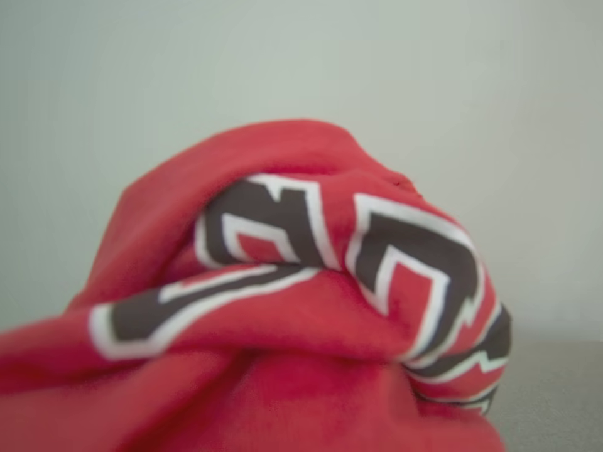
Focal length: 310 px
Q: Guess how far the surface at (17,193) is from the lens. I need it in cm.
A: 57.3 centimeters, roughly.
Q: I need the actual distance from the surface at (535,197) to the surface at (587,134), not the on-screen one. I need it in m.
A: The distance is about 0.159 meters.
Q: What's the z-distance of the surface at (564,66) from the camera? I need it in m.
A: Around 0.530 meters.
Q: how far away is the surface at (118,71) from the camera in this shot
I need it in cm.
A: Maybe 52.5 centimeters.
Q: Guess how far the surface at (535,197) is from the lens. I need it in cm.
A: It's about 60.8 centimeters away.
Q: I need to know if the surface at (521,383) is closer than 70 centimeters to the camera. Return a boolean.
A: True
